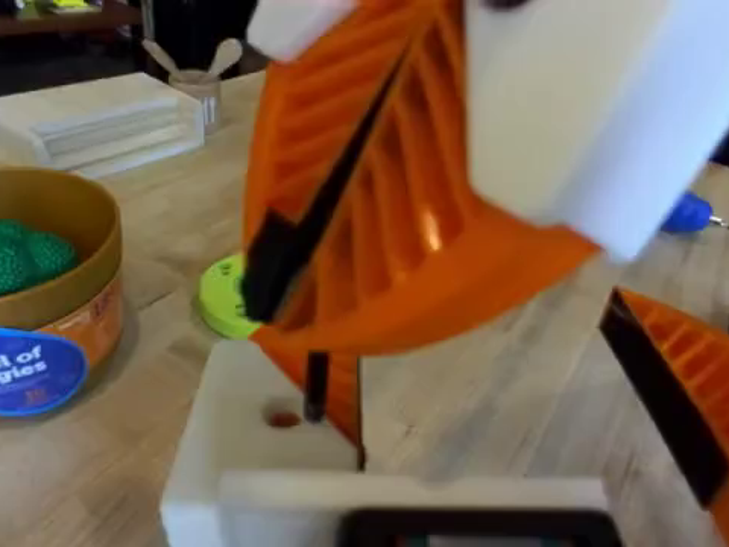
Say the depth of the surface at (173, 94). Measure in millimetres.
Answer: around 621mm
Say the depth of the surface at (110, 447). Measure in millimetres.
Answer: around 313mm
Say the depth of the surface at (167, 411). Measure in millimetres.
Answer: around 338mm
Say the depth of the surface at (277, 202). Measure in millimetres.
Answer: around 127mm
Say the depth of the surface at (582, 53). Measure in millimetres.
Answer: around 77mm
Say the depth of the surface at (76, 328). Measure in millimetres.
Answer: around 296mm
